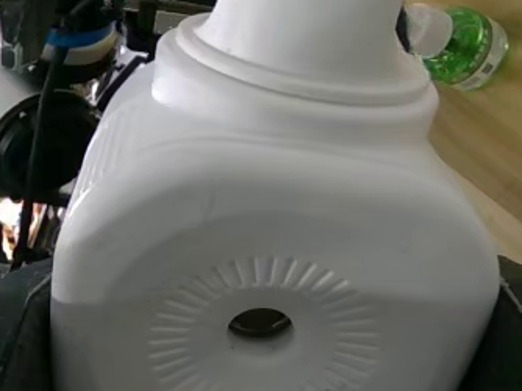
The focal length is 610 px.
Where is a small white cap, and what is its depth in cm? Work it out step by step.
Pixel: (432, 27)
Endpoints: (427, 5), (433, 55)
Size in the image = √((433 - 427)² + (55 - 5)²) = 50 px
True size ≈ 2.9 cm
Distance from the camera = focal length · true size / size in the image = 610 · 2.9 / 50 = 35.4 cm
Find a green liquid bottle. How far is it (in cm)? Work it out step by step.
Pixel: (463, 46)
Endpoints: (413, 46), (507, 50)
Size in the image = √((507 - 413)² + (50 - 46)²) = 94 px
True size ≈ 5.8 cm
Distance from the camera = focal length · true size / size in the image = 610 · 5.8 / 94 = 37.6 cm
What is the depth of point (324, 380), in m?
0.084
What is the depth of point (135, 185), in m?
0.068
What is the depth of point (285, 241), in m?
0.072
